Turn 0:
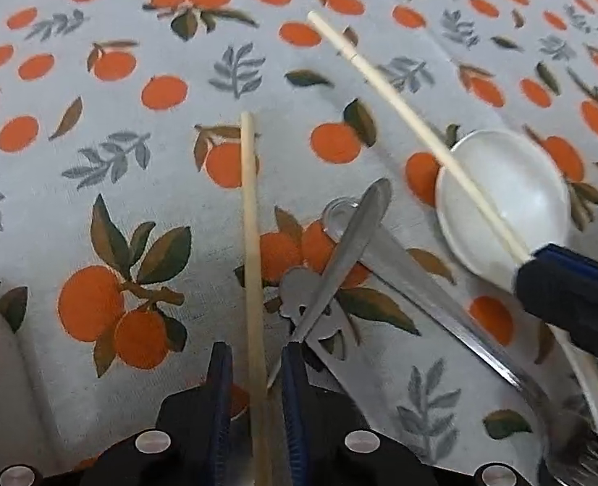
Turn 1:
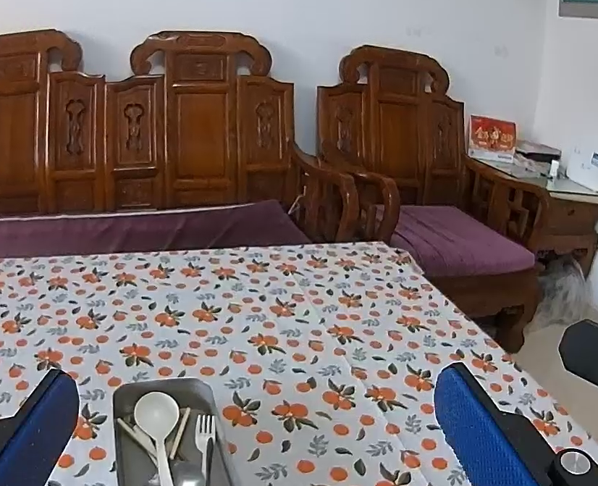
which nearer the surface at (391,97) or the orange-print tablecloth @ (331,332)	the orange-print tablecloth @ (331,332)
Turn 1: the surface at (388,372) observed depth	66.5 cm
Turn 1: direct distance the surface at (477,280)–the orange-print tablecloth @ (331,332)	78.5 cm
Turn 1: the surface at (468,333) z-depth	78.5 cm
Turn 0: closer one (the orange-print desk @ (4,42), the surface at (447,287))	the surface at (447,287)
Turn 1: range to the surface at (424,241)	140.5 cm
